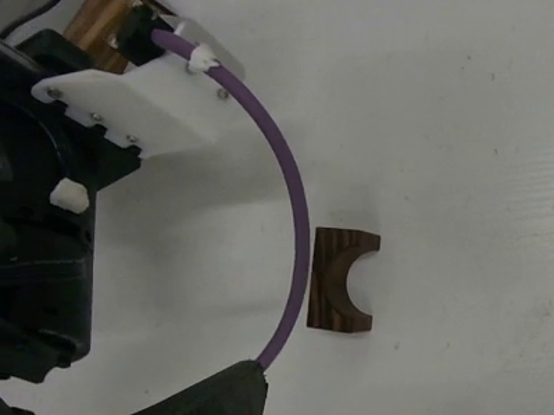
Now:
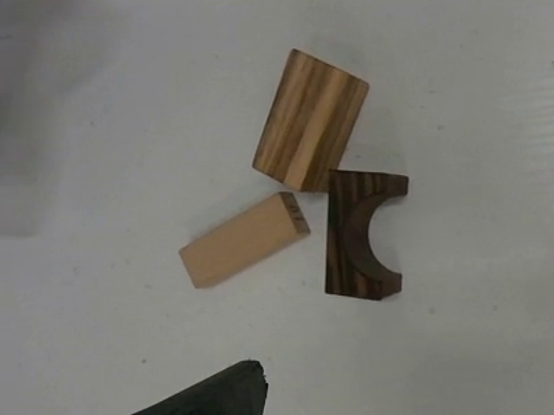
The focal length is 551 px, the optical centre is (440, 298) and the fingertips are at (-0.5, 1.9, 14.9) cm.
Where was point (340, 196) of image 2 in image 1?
[323, 247]
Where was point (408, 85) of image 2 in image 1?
[382, 166]
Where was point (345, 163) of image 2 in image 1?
[328, 223]
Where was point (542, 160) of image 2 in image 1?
[487, 224]
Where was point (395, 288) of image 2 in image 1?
[366, 326]
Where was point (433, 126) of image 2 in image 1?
[402, 197]
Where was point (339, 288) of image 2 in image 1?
[318, 322]
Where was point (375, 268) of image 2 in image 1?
[350, 309]
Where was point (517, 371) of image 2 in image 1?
[466, 400]
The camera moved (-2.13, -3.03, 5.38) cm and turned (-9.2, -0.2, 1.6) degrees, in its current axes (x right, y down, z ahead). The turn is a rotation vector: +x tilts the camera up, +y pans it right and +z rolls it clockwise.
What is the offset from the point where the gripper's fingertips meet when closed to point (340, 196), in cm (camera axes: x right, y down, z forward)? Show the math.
In image 1: (323, 247)
Lens distortion: small
Without the rotation = (323, 247) rotated by (9.2, 0.2, -1.6) degrees = (319, 159)
Shift in y = 159 − 196 = -37 px
Pixels from centre = 159 − 298 = -139 px
Depth = (focal length × move down − pixels from centre × move ahead) ÷ shift = (551 × (-3.03) − (-139) × 5.38) ÷ (-37) = (-1669.53 − (-747.82)) ÷ (-37) = -921.71 ÷ (-37) = 24.9 cm
Right of the camera = (x − centre x) × depth ÷ focal length = (340 − 440) × 24.9 ÷ 551 = -4.5 cm
Down from the camera = (y − centre y) × depth ÷ focal length = (196 − 298) × 24.9 ÷ 551 = -4.6 cm
From the fingertips = (right, down, depth) − fingertips = (-4.5, -4.6, 24.9) − (-0.5, 1.9, 14.9) = (-4.0, -6.5, 10.0) cm
Between the fingers? no
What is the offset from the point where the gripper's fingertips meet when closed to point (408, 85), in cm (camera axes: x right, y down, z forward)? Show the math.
In image 1: (382, 166)
Lens distortion: small
Without the rotation = (382, 166) rotated by (9.2, 0.2, -1.6) degrees = (376, 70)
Shift in x = 376 − 408 = -32 px
Pixels from centre = 376 − 440 = -64 px
Depth = (focal length × move right − pixels from centre × move ahead) ÷ shift = (551 × (-2.13) − (-64) × 5.38) ÷ (-32) = (-1173.63 − (-344.32)) ÷ (-32) = -829.31 ÷ (-32) = 25.9 cm
Right of the camera = (x − centre x) × depth ÷ focal length = (408 − 440) × 25.9 ÷ 551 = -1.5 cm
Down from the camera = (y − centre y) × depth ÷ focal length = (85 − 298) × 25.9 ÷ 551 = -10.0 cm
From the fingertips = (right, down, depth) − fingertips = (-1.5, -10.0, 25.9) − (-0.5, 1.9, 14.9) = (-1.0, -11.9, 11.0) cm
Between the fingers? no
